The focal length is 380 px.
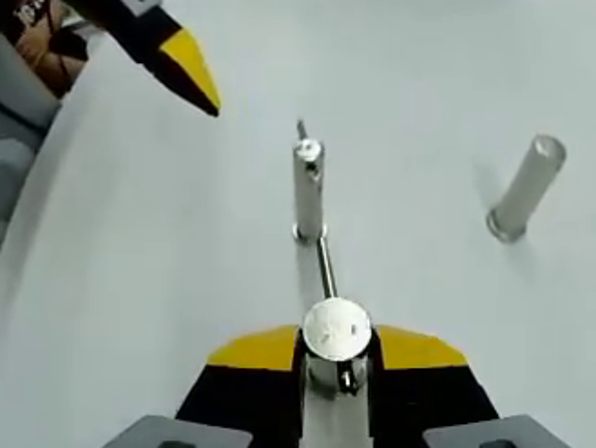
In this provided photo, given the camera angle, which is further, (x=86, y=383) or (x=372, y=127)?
(x=372, y=127)

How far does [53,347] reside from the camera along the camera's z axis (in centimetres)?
16.8

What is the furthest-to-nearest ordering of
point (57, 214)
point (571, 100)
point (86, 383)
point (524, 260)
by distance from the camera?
point (571, 100) > point (57, 214) > point (524, 260) > point (86, 383)

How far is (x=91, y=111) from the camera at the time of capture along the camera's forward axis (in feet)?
0.918

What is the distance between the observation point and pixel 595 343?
0.512 ft

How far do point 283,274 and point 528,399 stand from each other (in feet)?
0.454

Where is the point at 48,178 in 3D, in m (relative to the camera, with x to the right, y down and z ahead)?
(-0.183, -0.025, 0.237)

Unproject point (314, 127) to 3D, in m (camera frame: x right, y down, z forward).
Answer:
(0.011, -0.066, 0.258)

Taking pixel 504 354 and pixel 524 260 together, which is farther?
pixel 524 260

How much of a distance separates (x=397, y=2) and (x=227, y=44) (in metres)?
0.214

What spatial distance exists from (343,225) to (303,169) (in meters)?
0.062

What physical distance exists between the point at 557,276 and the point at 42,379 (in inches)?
11.12

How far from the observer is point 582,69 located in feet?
1.014

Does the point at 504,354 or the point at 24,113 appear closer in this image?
the point at 504,354

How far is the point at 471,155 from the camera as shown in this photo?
240mm

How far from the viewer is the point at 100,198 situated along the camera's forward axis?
226 millimetres

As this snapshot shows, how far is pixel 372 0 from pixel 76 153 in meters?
0.357

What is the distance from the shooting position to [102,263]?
0.198 metres

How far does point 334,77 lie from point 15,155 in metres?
0.275

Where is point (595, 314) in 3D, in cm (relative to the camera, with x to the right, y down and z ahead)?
(16.4, 5.9, 16.6)

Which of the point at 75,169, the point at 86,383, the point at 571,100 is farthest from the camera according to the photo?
the point at 571,100

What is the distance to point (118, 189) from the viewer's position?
0.756 ft

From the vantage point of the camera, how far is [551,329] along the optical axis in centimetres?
16.6
